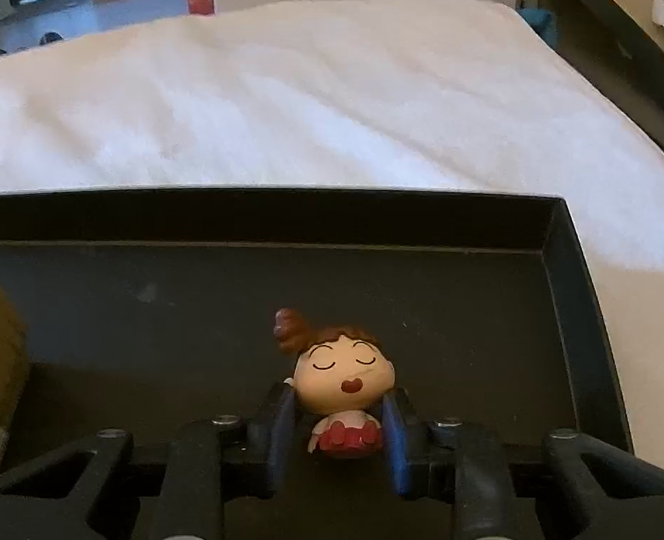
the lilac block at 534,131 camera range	lilac block not found
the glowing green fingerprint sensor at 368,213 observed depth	glowing green fingerprint sensor not found
